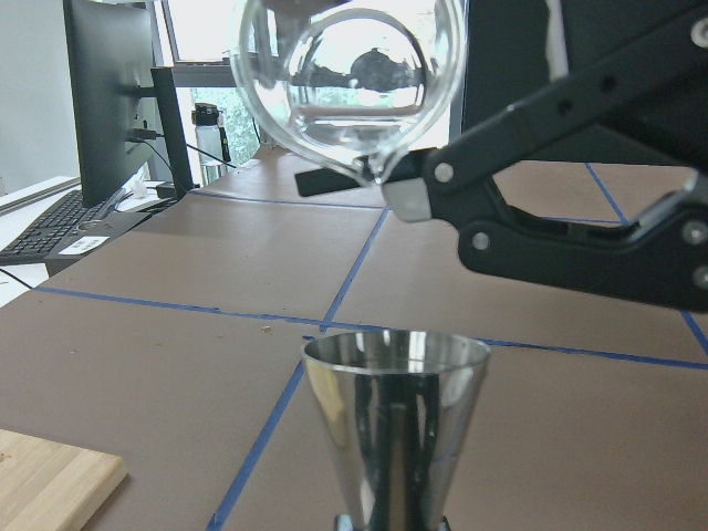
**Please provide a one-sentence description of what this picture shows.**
A black robotic gripper is next to a clear glass vessel above a brown work surface marked with lines of tape, with a shiny metal cup in the foreground and computer equipment in the background.

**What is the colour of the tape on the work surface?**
Blue

**What is the Euclidean distance between the metal jigger @ (x=397, y=425) and the spot at pixel (x=388, y=423)?**
2 millimeters

**closer one? the spot at pixel (x=81, y=107) / the spot at pixel (x=194, y=179)**
the spot at pixel (x=81, y=107)

**What's the z-distance of the spot at pixel (x=187, y=414) from the camera?**
451 millimeters

**Of the spot at pixel (x=272, y=260) and the spot at pixel (x=388, y=423), which sits deeper in the scene?**
the spot at pixel (x=272, y=260)

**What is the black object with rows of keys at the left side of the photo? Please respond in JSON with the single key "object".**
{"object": "keyboard"}

